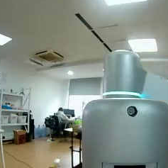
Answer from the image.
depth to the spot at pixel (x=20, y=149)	11 feet
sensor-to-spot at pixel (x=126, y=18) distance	8 feet
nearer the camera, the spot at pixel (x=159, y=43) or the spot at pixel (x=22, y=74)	the spot at pixel (x=159, y=43)
